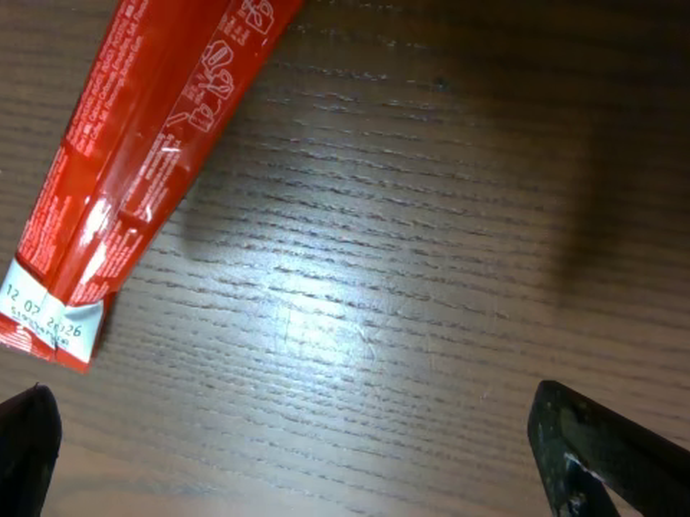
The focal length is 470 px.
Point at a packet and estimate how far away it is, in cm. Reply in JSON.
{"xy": [186, 48], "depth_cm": 9.1}
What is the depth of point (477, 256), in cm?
10.9
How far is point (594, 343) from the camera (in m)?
0.113
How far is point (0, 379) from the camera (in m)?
0.166
